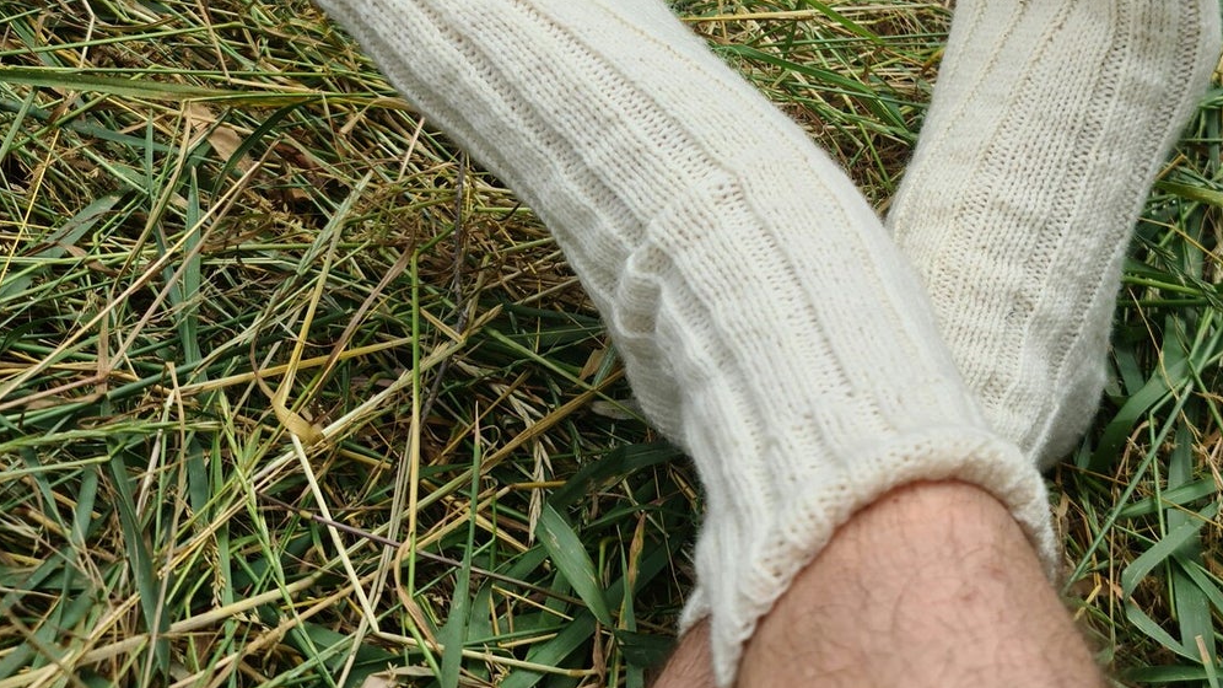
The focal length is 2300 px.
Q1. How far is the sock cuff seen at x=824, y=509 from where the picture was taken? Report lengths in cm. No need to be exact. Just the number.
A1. 63

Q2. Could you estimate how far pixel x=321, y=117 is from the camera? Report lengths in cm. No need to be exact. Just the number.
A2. 81

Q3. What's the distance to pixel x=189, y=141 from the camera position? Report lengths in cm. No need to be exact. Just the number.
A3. 79

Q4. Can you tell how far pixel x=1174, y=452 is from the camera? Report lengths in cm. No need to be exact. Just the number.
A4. 78

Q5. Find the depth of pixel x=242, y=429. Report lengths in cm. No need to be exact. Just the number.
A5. 75

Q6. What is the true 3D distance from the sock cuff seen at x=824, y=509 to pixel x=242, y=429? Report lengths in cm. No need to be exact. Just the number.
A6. 22

